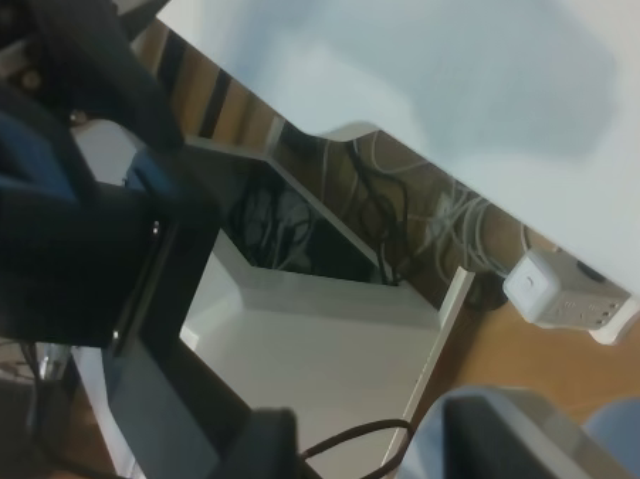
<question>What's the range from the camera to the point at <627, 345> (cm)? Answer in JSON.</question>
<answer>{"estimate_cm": 79.3}</answer>
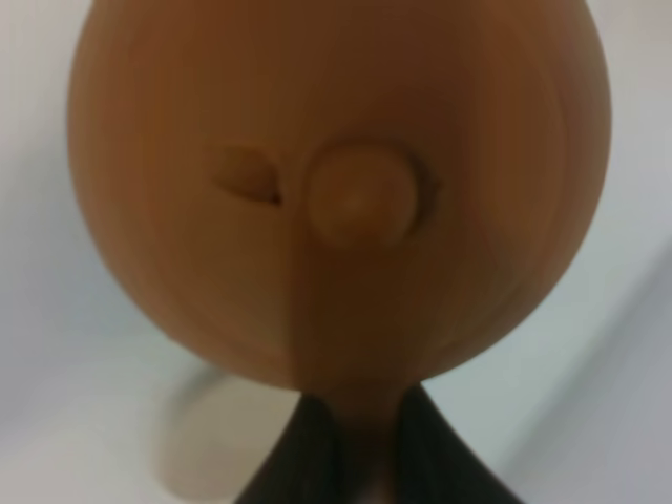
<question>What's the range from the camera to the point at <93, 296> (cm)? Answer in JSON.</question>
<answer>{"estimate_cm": 25.3}</answer>
